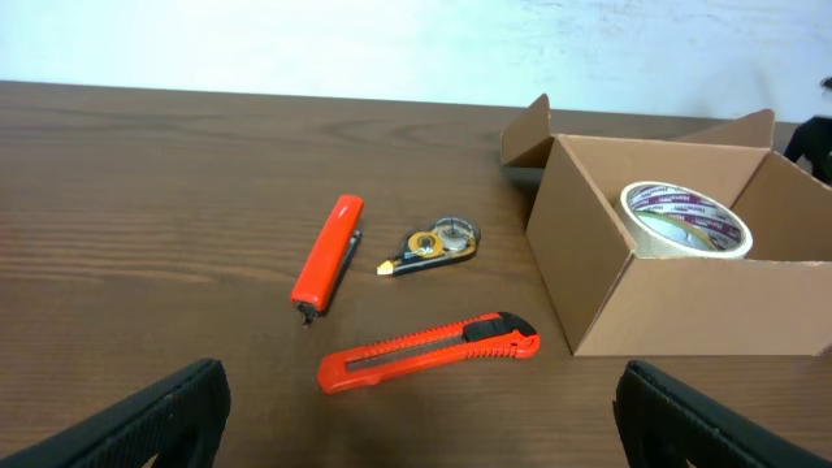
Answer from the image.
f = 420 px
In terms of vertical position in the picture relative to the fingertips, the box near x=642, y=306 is further up.
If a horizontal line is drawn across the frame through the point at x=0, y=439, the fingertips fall above it.
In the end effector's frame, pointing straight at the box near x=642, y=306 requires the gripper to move down.
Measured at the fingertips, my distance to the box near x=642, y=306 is 8.1 in.
